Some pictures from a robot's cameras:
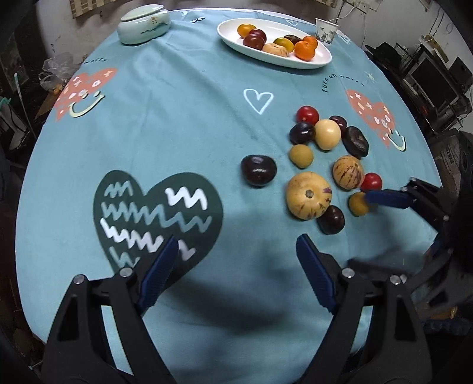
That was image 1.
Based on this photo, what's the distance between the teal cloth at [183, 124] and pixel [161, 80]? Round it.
11 centimeters
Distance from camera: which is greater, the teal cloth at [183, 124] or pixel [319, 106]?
pixel [319, 106]
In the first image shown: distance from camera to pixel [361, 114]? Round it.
26 centimeters
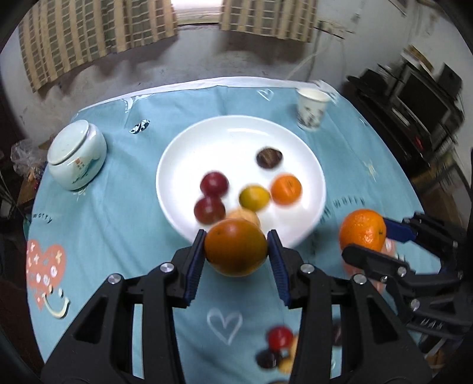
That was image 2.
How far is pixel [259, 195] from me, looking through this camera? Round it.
23 centimeters
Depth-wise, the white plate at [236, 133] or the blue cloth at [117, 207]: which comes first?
the blue cloth
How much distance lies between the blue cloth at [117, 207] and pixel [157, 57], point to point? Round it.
82 centimeters
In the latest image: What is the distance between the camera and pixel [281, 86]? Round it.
45 centimeters
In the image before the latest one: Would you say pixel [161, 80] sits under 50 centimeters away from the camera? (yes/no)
yes
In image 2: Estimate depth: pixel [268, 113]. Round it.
38 centimeters
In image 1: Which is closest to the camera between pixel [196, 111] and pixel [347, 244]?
pixel [347, 244]
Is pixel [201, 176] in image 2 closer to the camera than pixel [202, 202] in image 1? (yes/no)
no
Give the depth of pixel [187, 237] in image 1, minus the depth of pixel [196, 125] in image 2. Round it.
-15 centimeters
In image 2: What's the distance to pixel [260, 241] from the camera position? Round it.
10 centimeters
